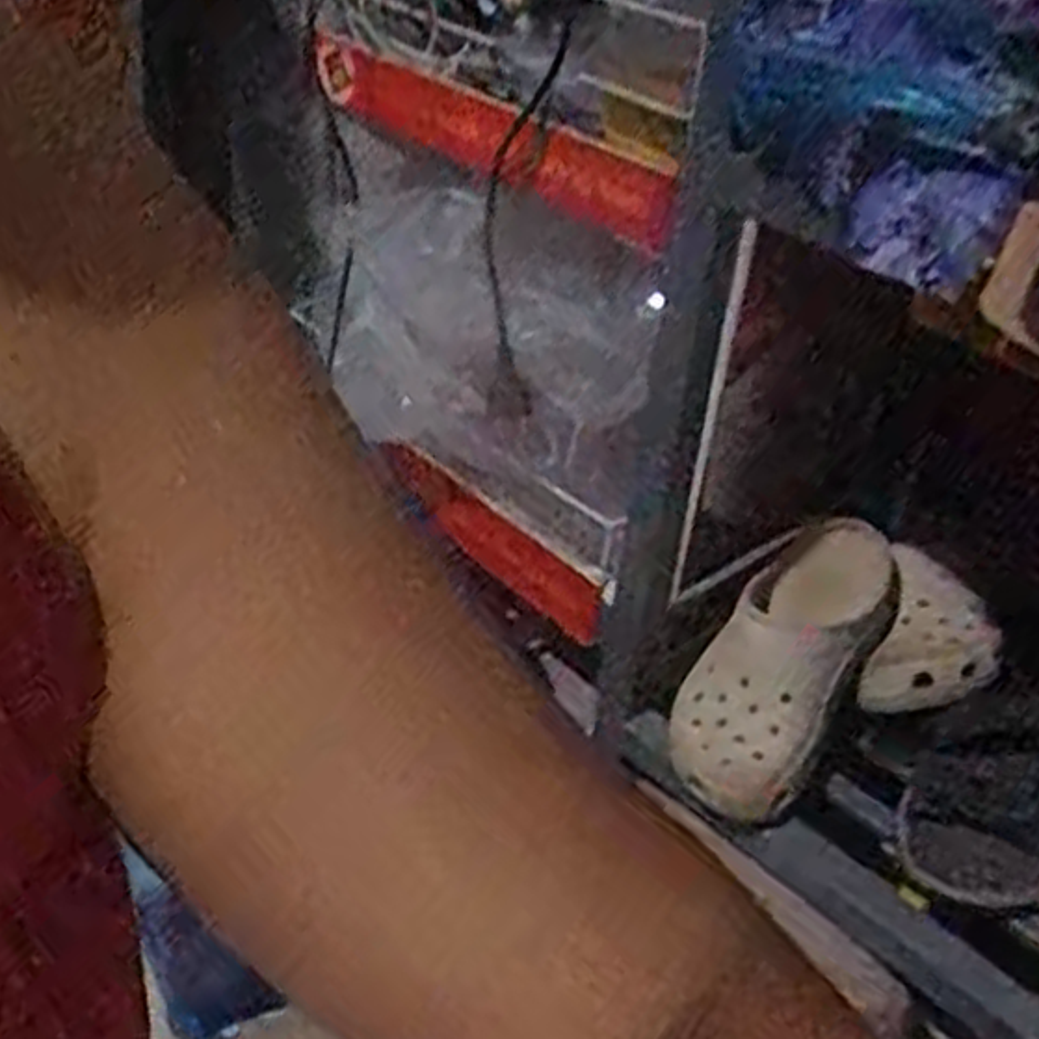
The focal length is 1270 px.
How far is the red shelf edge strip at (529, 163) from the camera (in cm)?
94.0
